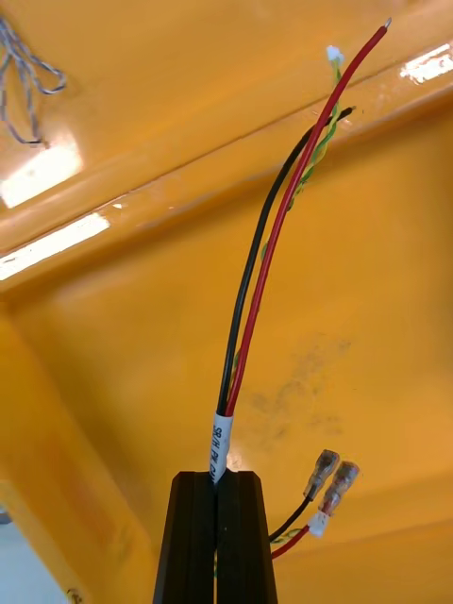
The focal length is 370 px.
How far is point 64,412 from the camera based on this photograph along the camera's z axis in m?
0.266

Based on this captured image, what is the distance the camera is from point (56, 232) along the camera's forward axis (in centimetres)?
16.1

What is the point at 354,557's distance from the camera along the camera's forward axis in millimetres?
272

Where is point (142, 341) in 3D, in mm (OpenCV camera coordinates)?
(-49, 26, 245)

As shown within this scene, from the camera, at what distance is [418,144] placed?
194mm

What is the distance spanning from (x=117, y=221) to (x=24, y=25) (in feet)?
0.436

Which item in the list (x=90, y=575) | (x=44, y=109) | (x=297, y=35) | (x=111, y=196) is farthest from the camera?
(x=90, y=575)

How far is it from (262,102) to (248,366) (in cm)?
15.6

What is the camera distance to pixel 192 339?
0.241 metres

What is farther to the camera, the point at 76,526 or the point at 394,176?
the point at 76,526

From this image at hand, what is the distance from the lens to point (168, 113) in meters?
0.201

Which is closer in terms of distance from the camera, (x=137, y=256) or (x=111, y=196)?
(x=111, y=196)

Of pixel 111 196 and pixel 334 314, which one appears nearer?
pixel 111 196

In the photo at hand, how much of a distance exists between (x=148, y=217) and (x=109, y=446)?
192mm

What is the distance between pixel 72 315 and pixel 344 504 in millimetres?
234

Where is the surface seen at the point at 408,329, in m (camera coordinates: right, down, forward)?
(0.115, 0.017, 0.224)

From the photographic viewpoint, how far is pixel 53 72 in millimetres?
200

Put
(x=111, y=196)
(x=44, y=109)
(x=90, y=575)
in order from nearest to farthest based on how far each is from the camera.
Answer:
(x=111, y=196)
(x=44, y=109)
(x=90, y=575)

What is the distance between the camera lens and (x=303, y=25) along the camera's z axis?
18.3 cm

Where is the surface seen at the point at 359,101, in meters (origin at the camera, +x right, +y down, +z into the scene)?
(0.051, -0.073, 0.134)

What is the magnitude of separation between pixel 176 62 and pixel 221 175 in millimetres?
92

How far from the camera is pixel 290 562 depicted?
286 mm

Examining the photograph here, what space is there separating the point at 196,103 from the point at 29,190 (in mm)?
111
